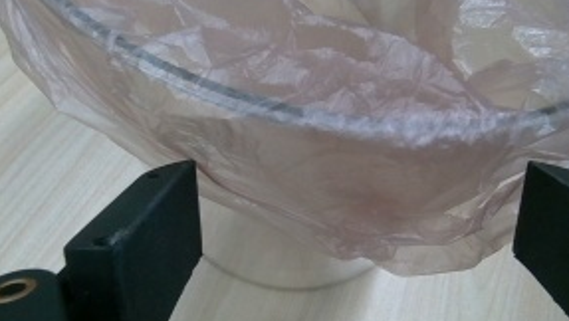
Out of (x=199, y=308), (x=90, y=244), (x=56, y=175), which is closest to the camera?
(x=90, y=244)

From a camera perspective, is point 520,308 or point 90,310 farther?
point 520,308

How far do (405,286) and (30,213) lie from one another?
19.0 cm

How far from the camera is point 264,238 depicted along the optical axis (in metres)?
0.221

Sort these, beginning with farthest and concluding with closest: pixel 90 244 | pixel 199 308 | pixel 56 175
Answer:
1. pixel 56 175
2. pixel 199 308
3. pixel 90 244

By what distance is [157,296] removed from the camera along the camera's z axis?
0.079 metres

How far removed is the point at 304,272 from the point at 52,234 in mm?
123

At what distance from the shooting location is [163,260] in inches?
3.22

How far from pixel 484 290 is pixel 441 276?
0.078 ft

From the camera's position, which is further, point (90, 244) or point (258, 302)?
point (258, 302)

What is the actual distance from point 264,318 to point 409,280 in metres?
0.075

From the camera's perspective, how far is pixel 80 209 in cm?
22.5

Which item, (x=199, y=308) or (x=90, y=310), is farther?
(x=199, y=308)

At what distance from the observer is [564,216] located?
0.078 metres

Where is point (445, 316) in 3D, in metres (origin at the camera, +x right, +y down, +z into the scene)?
(0.080, 0.077, 0.208)

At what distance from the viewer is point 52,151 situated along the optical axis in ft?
0.785

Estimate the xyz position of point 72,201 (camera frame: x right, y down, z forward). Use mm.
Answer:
(-106, 20, 226)

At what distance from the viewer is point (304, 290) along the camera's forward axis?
0.690 ft

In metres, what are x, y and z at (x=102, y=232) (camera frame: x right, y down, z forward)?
(-0.029, 0.011, 0.071)

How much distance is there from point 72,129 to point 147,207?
0.639 ft

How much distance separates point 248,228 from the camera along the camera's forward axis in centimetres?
22.3

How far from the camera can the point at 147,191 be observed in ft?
0.275

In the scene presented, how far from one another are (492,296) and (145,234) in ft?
0.652
